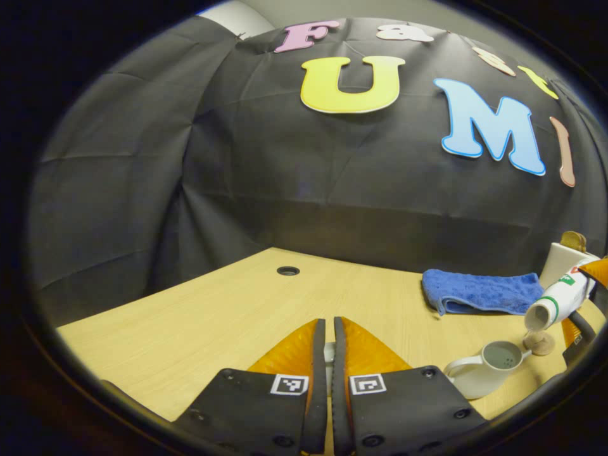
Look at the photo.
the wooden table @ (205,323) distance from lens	266 mm
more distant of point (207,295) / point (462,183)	point (462,183)
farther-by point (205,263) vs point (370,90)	280 mm
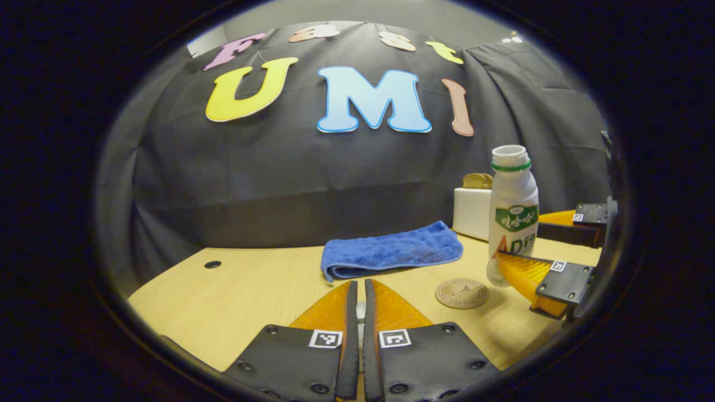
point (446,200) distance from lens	623 mm
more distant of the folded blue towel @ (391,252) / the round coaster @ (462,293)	the folded blue towel
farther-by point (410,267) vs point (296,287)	52 mm
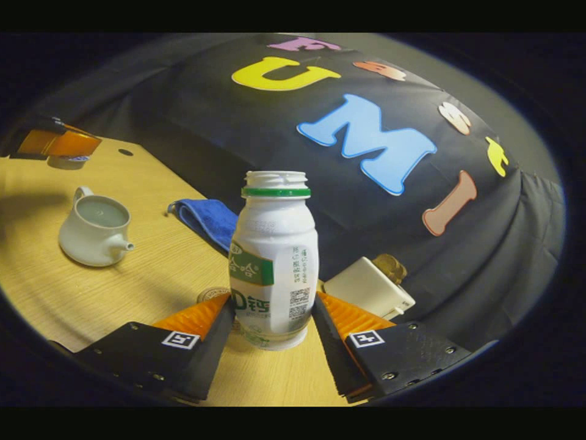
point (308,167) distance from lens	472 mm
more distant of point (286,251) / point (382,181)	point (382,181)
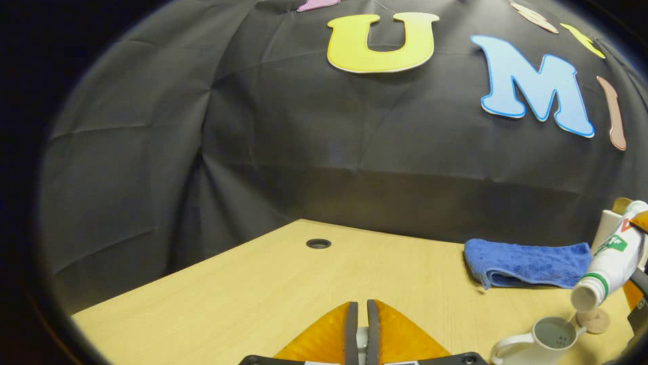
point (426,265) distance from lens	404 mm
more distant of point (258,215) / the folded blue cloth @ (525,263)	point (258,215)
